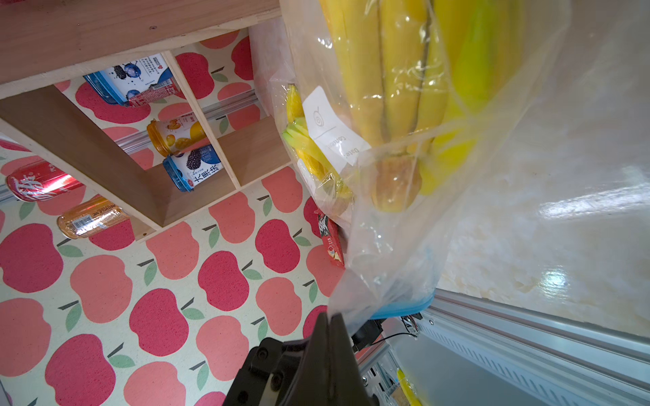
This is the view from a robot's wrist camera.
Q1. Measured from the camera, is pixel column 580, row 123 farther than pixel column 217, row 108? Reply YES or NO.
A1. NO.

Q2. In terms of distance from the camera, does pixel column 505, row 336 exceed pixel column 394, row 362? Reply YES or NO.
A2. NO.

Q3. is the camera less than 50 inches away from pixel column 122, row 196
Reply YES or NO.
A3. YES.

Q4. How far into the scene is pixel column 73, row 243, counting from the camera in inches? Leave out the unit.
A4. 27.4

